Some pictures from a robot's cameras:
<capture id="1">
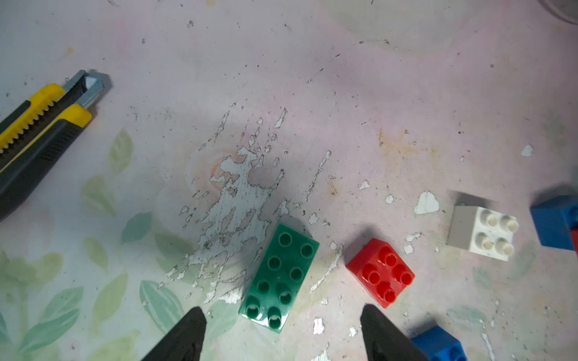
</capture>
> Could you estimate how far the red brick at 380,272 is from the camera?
14.1cm.
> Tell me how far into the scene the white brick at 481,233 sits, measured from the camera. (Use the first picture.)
14.6cm.
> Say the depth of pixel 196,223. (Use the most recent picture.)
15.1cm.
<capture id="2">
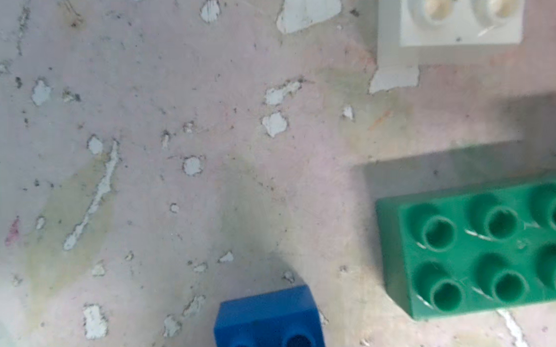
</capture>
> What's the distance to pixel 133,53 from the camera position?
10.9cm.
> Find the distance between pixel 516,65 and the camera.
11.5cm.
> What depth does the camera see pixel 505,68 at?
11.5cm.
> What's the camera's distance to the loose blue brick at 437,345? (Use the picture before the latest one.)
14.8cm.
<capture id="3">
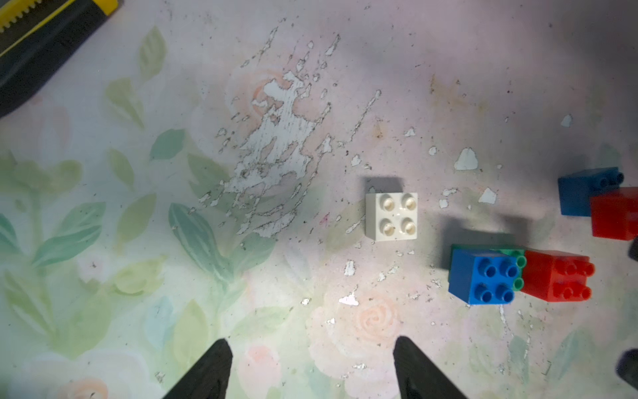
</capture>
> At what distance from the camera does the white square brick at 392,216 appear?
15.6cm.
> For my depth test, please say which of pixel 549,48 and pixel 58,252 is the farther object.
Pixel 549,48.
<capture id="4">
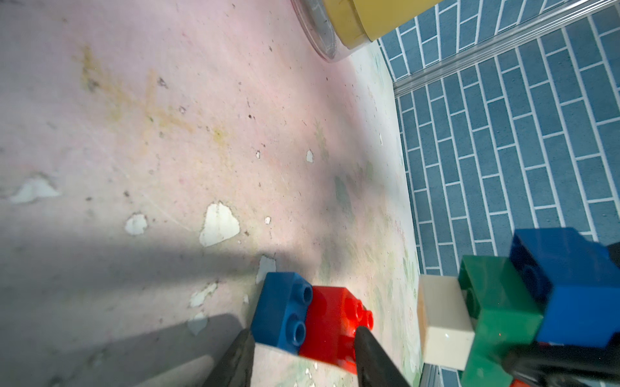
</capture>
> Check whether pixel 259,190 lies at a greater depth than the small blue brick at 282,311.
Yes.
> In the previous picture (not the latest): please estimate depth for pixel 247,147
15.7cm.
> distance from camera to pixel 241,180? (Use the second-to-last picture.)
15.8cm.
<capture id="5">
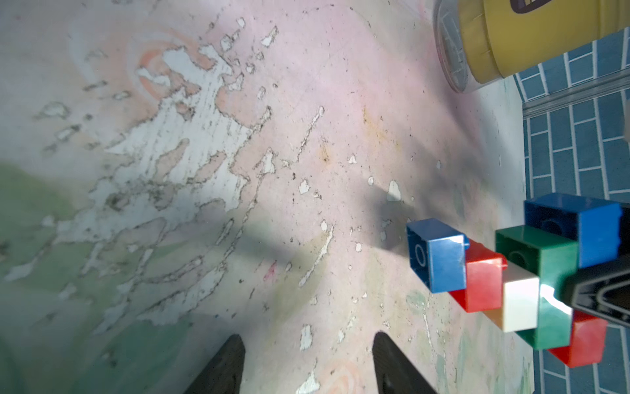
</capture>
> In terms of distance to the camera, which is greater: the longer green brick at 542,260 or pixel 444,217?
Pixel 444,217.
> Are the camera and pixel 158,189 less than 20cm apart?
Yes.
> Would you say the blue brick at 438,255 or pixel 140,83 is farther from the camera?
The blue brick at 438,255.
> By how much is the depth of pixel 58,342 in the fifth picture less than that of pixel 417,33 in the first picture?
10.0cm.
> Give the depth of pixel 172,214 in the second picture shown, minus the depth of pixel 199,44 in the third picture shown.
-3.6cm.
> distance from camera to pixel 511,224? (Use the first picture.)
14.6cm.
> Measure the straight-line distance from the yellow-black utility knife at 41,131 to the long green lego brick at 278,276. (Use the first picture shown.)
18.4cm.
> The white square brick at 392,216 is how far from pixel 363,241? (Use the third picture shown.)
3.1cm.
